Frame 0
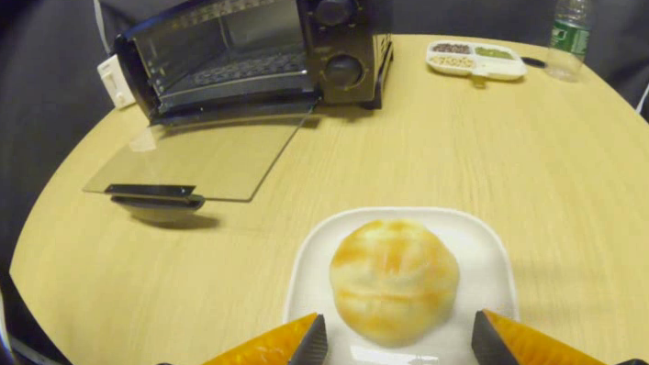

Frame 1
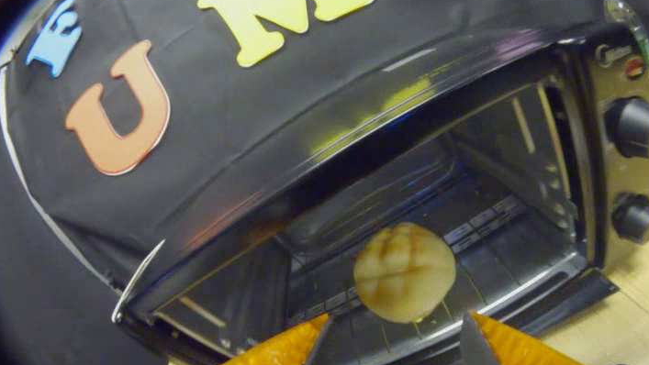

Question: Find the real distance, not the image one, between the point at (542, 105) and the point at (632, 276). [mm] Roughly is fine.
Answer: 179

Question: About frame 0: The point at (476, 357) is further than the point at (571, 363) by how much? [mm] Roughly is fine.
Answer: 52

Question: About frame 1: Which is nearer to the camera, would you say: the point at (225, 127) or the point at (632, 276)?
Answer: point at (632, 276)

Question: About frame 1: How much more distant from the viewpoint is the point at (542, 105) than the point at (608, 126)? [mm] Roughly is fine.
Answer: 26

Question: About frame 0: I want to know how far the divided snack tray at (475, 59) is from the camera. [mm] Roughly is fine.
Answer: 365

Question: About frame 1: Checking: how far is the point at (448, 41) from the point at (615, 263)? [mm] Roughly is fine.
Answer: 599

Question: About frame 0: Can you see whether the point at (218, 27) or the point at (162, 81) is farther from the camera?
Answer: point at (218, 27)

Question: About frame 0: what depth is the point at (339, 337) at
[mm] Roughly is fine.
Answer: 148

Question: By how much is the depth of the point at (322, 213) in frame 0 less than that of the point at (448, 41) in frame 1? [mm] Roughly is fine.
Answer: 314

